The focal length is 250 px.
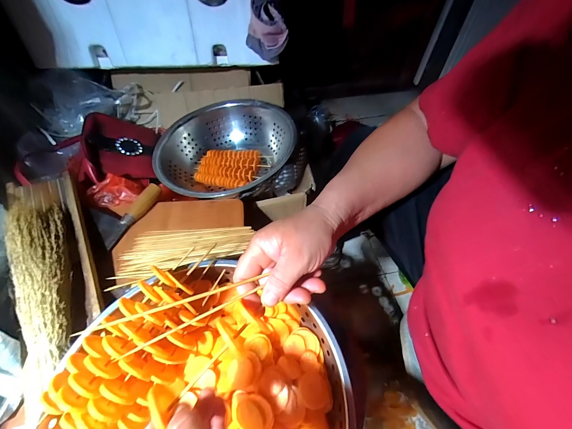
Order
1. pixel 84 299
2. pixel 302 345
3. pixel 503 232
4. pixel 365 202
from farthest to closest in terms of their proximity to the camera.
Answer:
pixel 84 299 → pixel 302 345 → pixel 365 202 → pixel 503 232

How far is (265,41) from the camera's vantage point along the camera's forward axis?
0.574 meters

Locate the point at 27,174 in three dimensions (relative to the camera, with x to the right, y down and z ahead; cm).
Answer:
(-54.2, -8.4, 52.3)

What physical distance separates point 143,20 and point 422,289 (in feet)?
2.476

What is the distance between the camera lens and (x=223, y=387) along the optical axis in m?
0.313

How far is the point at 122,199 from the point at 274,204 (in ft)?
1.150

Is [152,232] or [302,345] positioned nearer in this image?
[302,345]

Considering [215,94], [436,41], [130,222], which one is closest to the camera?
[130,222]

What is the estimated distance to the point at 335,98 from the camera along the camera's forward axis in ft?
4.482

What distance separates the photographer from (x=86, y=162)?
1.776 feet

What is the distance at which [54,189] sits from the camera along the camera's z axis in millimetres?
479

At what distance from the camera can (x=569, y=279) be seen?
156 mm

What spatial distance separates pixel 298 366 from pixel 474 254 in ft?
0.793

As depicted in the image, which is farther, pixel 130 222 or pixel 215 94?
pixel 215 94

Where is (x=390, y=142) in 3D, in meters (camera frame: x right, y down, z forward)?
(0.124, -0.085, 0.296)

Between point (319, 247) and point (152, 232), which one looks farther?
point (152, 232)

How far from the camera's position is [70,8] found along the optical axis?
530 millimetres

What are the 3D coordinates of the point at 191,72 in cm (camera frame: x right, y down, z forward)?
(-27.1, -41.0, 71.7)

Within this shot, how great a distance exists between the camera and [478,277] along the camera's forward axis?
0.201 meters

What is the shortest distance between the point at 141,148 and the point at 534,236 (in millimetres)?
738

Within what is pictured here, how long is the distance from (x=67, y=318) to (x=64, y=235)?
14.2cm

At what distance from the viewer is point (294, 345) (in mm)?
334

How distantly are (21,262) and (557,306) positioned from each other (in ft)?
1.890
